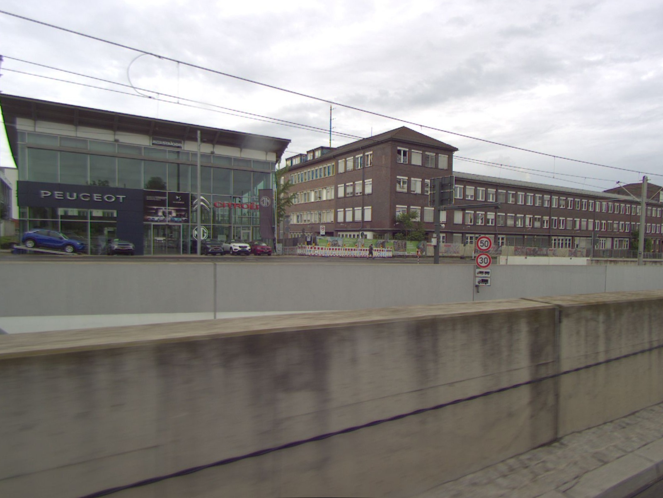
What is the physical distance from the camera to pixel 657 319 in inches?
154

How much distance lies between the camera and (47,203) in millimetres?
34609

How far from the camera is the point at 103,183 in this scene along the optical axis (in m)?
36.8

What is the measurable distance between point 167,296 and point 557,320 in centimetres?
949

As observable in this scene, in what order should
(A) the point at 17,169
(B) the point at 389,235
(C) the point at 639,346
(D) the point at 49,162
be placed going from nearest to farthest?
(C) the point at 639,346 < (A) the point at 17,169 < (D) the point at 49,162 < (B) the point at 389,235

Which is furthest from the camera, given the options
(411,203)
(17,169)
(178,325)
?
(411,203)

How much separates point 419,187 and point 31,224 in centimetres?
4583

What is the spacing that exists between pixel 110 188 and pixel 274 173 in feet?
67.2

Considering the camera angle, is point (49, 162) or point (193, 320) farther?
point (49, 162)

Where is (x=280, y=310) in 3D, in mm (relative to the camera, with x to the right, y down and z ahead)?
(-1512, 1751, 12084)

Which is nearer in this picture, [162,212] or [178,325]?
[178,325]

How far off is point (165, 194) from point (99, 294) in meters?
32.7

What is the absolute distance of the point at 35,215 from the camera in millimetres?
34266

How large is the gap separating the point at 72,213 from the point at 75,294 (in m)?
31.6

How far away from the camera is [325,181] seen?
231 ft

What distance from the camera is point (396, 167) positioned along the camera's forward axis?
56062 mm

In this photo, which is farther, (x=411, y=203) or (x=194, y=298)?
(x=411, y=203)

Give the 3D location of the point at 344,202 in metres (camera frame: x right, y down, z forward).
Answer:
(2.12, -7.04, 64.66)

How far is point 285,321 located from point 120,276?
4.64 meters

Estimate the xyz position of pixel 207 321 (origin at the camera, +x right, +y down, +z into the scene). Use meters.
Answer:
(-3.35, 1.89, 11.02)

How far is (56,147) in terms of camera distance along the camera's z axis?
3480cm

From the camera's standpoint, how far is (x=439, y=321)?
51.2 feet

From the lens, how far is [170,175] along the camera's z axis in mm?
45054
